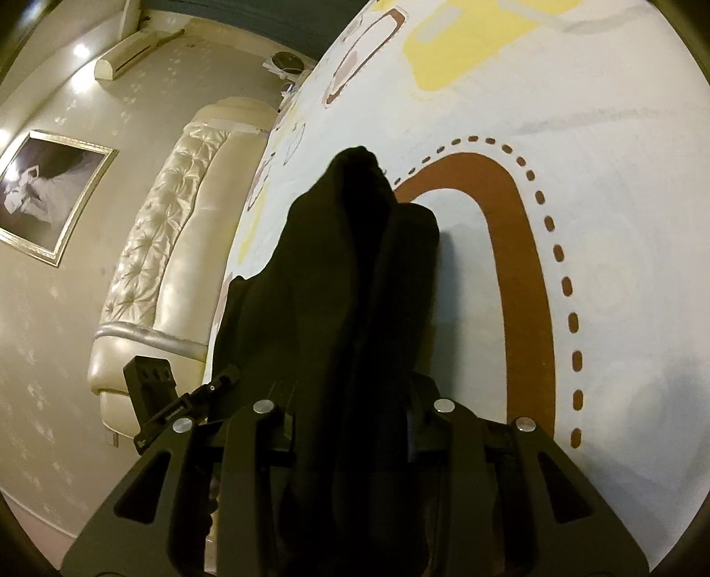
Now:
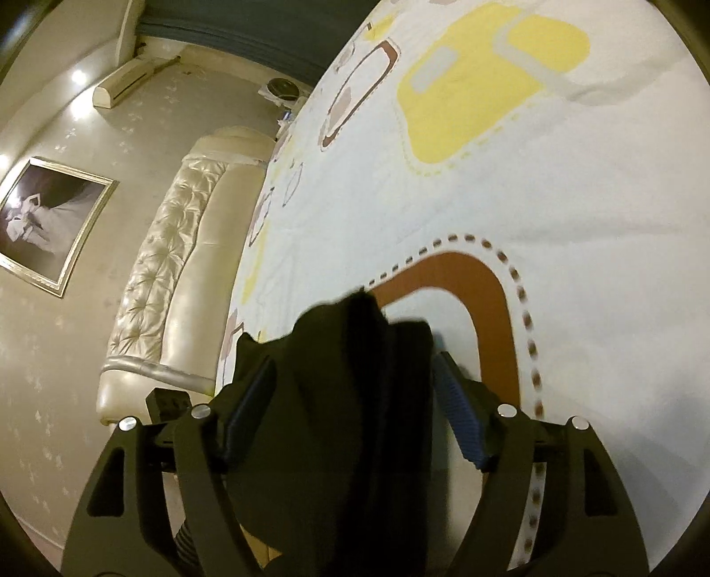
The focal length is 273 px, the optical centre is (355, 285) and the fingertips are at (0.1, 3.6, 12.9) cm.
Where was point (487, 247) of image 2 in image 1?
[492, 143]
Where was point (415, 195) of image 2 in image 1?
[418, 118]
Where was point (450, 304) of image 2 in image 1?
[456, 199]
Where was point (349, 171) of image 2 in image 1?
[353, 116]
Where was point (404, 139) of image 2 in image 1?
[408, 79]
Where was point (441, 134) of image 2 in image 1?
[444, 68]
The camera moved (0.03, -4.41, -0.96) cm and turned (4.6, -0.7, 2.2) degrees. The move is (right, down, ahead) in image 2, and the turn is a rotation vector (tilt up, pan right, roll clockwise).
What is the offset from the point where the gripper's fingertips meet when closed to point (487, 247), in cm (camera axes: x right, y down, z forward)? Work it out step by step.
Match in image 1: (492, 143)
Lens distortion: too large to triangulate
Depth ≈ 12.1 cm
Right of the camera ≈ 6.5 cm
Down from the camera ≈ -1.8 cm
Offset = (right, down, depth) − fingertips = (6.5, -1.8, 12.1) − (0.1, 3.6, 12.9) = (6.4, -5.4, -0.8) cm
Between the fingers? no
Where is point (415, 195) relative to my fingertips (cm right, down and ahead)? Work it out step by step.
Match in image 1: (418, 118)
Lens distortion: too large to triangulate
Depth ≈ 18.5 cm
Right of the camera ≈ 4.3 cm
Down from the camera ≈ -6.4 cm
Offset = (right, down, depth) − fingertips = (4.3, -6.4, 18.5) − (0.1, 3.6, 12.9) = (4.2, -10.0, 5.6) cm
Between the fingers? no
